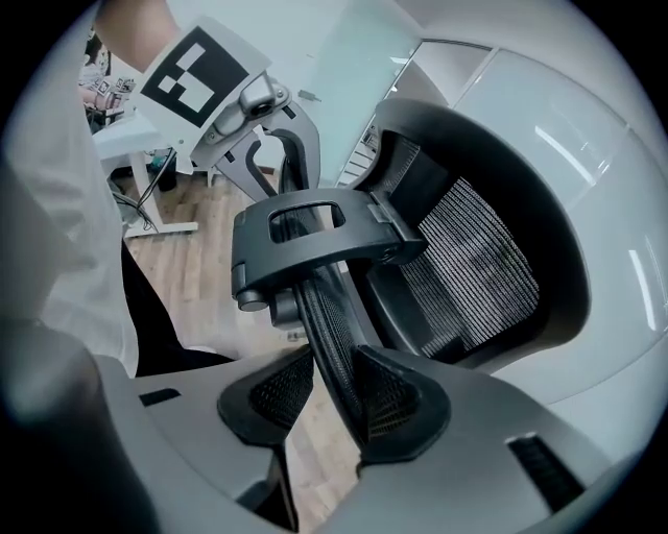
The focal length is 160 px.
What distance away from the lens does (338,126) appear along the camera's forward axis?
1.40 meters

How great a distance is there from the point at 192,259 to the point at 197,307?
312mm

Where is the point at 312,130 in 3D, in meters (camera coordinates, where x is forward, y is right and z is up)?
(0.128, -0.022, 0.133)

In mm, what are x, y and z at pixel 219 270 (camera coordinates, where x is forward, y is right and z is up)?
(823, -691, -35)

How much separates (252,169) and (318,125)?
181.7 centimetres

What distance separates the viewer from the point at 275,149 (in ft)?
4.67

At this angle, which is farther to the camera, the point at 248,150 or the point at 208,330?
the point at 208,330

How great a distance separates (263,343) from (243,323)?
0.485ft

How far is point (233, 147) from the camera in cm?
10.3

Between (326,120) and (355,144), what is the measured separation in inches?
19.23

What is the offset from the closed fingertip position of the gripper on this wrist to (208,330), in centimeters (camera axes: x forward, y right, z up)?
(52.3, -62.6, -27.3)

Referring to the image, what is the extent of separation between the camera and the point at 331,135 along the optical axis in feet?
4.79

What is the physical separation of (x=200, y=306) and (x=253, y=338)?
12.98 inches

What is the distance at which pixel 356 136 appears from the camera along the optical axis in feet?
5.10

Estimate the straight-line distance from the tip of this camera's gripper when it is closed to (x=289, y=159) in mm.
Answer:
186

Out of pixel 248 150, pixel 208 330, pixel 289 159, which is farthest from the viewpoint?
pixel 208 330

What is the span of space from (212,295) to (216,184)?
111.9 cm

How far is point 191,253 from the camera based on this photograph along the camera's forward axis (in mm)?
775

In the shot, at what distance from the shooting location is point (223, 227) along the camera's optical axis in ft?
3.23

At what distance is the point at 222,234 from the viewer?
3.138 ft

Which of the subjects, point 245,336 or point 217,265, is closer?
point 245,336

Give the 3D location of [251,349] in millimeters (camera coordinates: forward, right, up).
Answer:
(686, -424, -430)

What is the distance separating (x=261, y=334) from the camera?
75.4 centimetres

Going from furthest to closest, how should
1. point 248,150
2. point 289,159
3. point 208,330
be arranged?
point 208,330
point 289,159
point 248,150

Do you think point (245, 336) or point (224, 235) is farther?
point (224, 235)

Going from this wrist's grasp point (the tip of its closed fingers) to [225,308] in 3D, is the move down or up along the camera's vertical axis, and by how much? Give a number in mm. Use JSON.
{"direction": "down", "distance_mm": 180}
